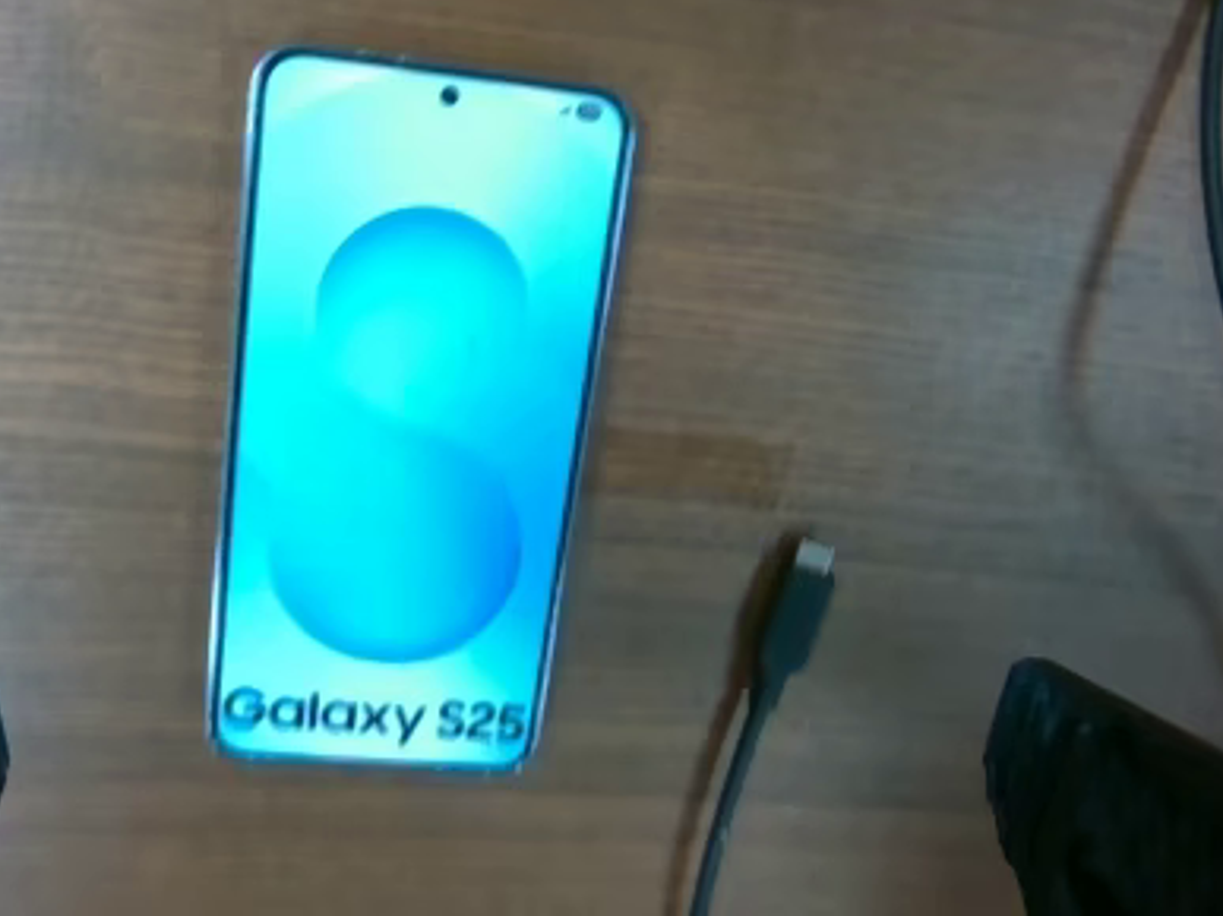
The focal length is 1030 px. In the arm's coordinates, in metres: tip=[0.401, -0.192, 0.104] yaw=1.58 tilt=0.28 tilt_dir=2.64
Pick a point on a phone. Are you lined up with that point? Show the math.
Phone: at (437, 175)
Where the gripper would land: (427, 404)
Gap right in the image: about 0.002 m
Gap up in the image: about 0.044 m
Image right, in the arm's axes = (cos(yaw), sin(yaw)) = (cos(1.58), sin(1.58)) = (-0.009, 1.000)
Image up, in the arm's axes = (-sin(yaw), cos(yaw)) = (-1.000, -0.009)
Move = gap right * image right + gap up * image up = 0.002 * (-0.009, 1.000) + 0.044 * (-1.000, -0.009) = (-0.044, 0.002) m
Target = tip + move = (0.401, -0.192) + (-0.044, 0.002) = (0.357, -0.190) m
Length of the move = sqrt((-0.044)^2 + 0.002^2) = 0.044 m
Lined up (within 0.02 m)? 0.044 >= 0.02, so no
